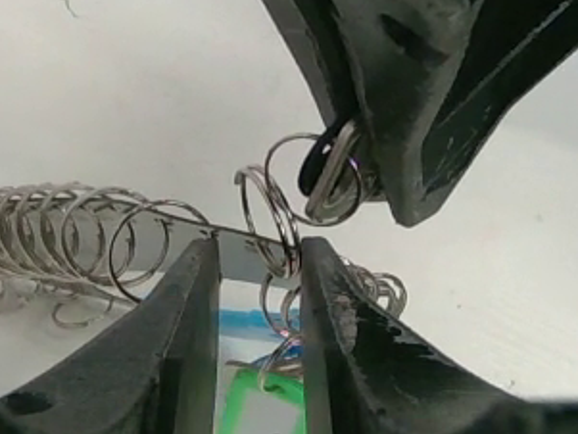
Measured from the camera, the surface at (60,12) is 371 millimeters away.
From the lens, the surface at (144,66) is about 361 millimeters away.
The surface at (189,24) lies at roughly 381 millimeters from the camera.
